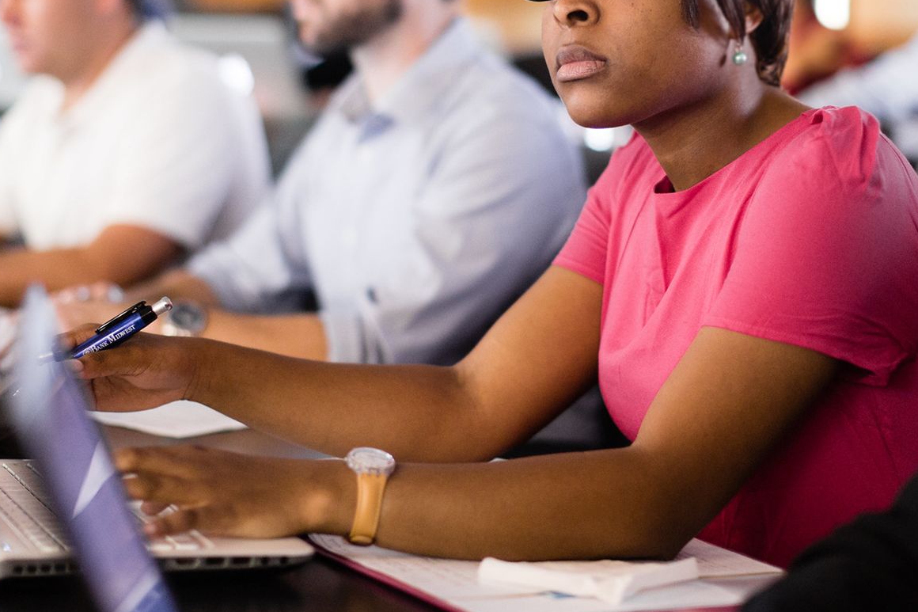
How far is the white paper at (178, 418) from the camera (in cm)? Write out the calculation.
Edges: (91, 414), (245, 427)
Real span ≈ 14.1 cm
Apparent span = √((245 - 91)² + (427 - 414)²) = 155 px
Focal length ≈ 1540 px
Distance from the camera = focal length · real span / apparent span = 1540 · 14.1 / 155 = 140.1 cm
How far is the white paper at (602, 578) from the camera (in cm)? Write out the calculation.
Edges: (477, 578), (699, 576)
Real span ≈ 13.5 cm
Apparent span = √((699 - 477)² + (578 - 576)²) = 222 px
Distance from the camera = focal length · real span / apparent span = 1540 · 13.5 / 222 = 93.6 cm
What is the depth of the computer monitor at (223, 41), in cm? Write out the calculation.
Edges: (187, 13), (301, 114)
Real span ≈ 42.2 cm
Apparent span = √((301 - 187)² + (114 - 13)²) = 152 px
Distance from the camera = focal length · real span / apparent span = 1540 · 42.2 / 152 = 427.6 cm
